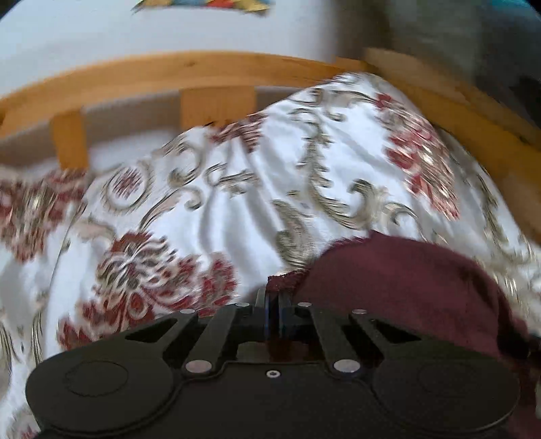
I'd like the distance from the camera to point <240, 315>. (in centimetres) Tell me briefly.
From the lens, point <240, 315> is about 10.4 centimetres away.
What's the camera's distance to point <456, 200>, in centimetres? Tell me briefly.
Looking through the camera, point <456, 200> is about 28.8 centimetres away.
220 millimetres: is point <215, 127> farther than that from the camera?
yes
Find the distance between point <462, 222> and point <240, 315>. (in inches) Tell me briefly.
Taking depth into account, point <462, 222> and point <240, 315> are 12.8 inches apart.
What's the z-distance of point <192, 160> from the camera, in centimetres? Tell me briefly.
Measured from the camera, point <192, 160> is 27.7 centimetres away.
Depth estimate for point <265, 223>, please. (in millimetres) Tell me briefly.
The distance from the camera to point <265, 223> is 215 millimetres.
